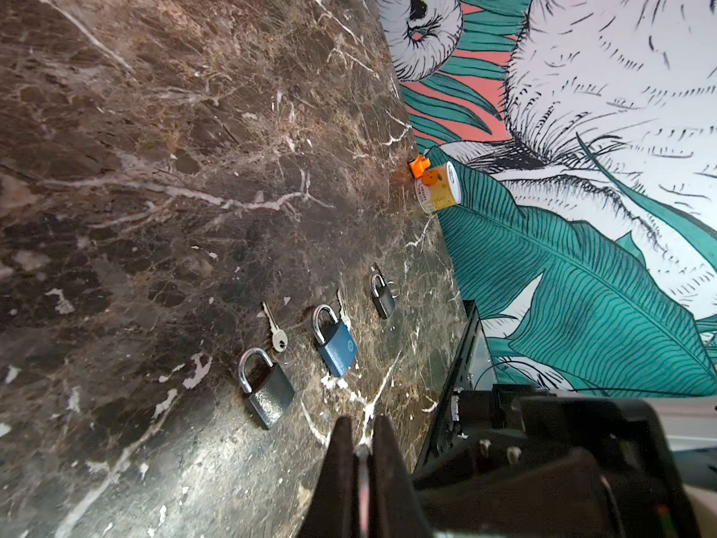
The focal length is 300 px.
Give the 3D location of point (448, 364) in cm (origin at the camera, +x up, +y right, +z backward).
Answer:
(-15.5, 15.8, -53.3)

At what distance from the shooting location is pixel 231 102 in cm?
24.4

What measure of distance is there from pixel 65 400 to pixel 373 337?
26.4 centimetres

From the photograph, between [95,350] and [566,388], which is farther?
[566,388]

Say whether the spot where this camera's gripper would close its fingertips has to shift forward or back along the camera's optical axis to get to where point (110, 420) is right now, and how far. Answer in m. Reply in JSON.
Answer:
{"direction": "forward", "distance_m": 0.055}

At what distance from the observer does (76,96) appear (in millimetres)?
160

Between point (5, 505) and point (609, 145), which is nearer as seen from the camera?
point (5, 505)

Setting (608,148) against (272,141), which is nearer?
(272,141)

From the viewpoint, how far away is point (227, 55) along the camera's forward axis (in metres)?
0.25

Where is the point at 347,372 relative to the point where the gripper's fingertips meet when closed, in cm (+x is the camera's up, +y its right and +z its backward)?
(-4.9, -1.1, -21.1)

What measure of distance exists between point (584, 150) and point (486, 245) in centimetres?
24.5

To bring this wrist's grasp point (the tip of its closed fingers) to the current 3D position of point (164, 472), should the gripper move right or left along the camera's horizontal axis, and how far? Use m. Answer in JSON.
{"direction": "left", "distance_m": 0.104}

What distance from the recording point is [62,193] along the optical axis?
150 millimetres

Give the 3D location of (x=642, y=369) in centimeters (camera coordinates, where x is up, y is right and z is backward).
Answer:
(-19.4, 59.1, -62.7)

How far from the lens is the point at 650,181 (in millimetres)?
525

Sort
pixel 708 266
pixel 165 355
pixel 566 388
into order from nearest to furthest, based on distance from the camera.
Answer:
1. pixel 165 355
2. pixel 708 266
3. pixel 566 388

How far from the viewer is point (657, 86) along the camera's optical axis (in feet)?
1.58

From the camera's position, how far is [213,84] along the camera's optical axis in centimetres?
23.2

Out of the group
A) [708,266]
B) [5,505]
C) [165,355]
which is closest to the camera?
[5,505]

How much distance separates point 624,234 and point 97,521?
0.78m

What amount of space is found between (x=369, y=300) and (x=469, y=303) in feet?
1.53

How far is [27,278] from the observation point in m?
0.14

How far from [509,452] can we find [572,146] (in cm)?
63.4

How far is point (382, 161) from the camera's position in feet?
1.52

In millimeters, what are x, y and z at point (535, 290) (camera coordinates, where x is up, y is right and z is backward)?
(-43, 398, -675)

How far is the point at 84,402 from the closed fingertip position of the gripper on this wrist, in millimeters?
138

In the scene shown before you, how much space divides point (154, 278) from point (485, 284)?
27.23 inches
